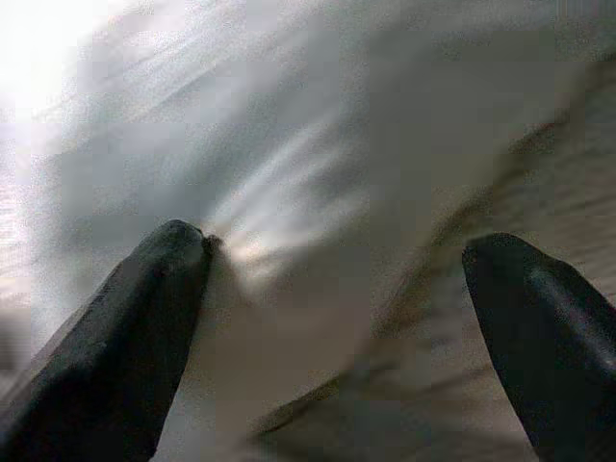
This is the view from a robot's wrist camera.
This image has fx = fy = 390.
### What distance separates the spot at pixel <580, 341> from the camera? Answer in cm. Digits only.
6.1

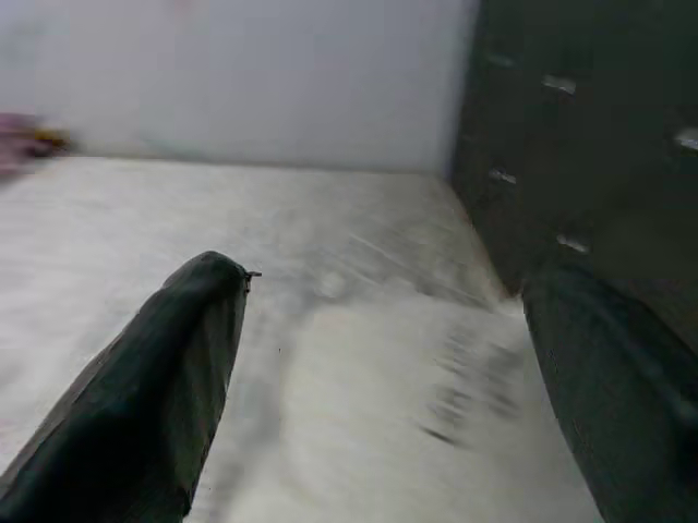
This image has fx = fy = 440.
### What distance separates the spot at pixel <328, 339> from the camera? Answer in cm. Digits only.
46.6

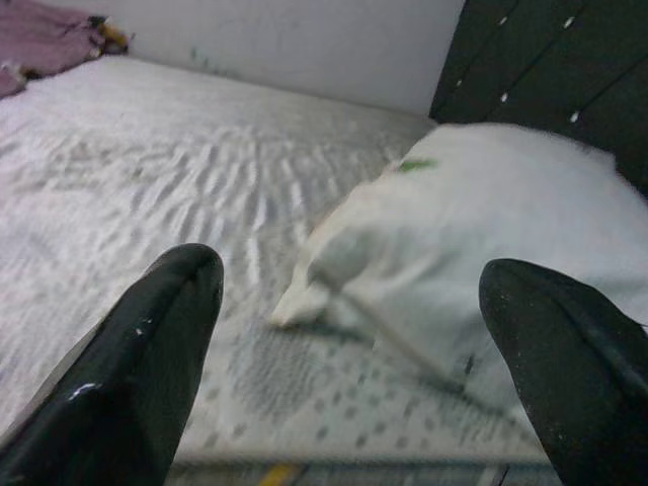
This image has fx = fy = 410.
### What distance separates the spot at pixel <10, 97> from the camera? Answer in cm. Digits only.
74.5

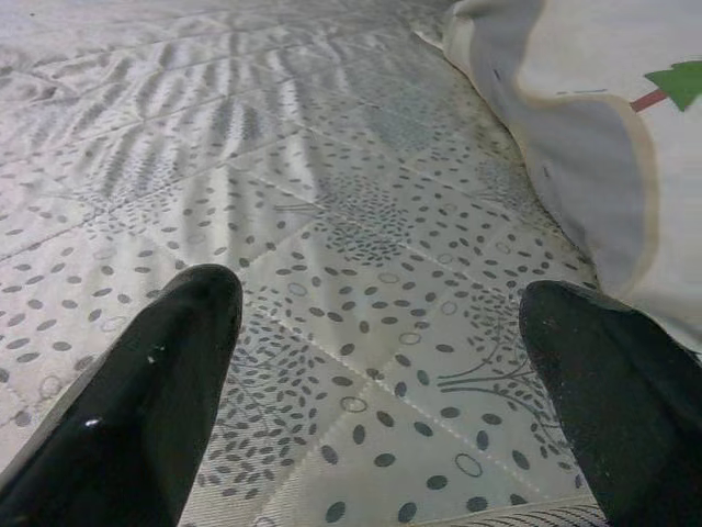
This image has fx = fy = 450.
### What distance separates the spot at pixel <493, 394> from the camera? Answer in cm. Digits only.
21.4

